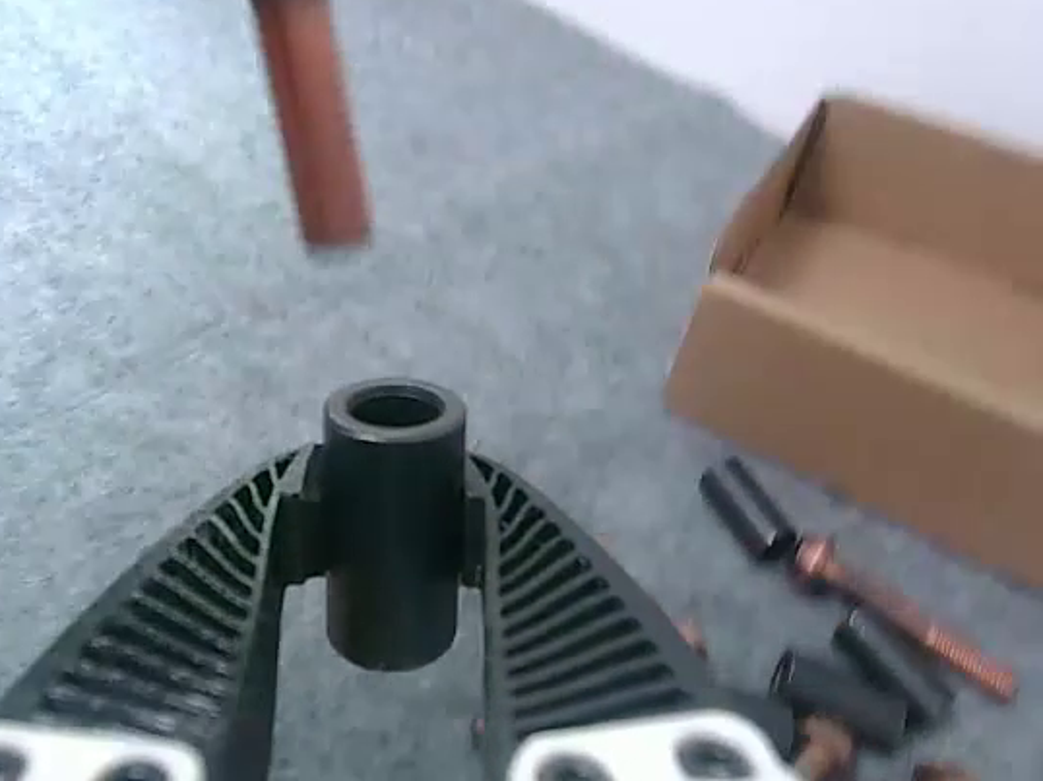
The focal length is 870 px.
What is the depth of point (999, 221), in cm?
42.1
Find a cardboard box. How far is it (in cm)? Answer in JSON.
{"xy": [863, 343], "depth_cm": 29.5}
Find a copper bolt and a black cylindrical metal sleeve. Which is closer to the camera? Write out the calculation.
Copper bolt: at (817, 566), depth ≈ 29.4 cm
Black cylindrical metal sleeve: at (394, 433), depth ≈ 11.8 cm
Depths: 11.8 < 29.4
Answer: black cylindrical metal sleeve
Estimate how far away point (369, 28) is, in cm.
58.2
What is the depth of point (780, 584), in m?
0.305
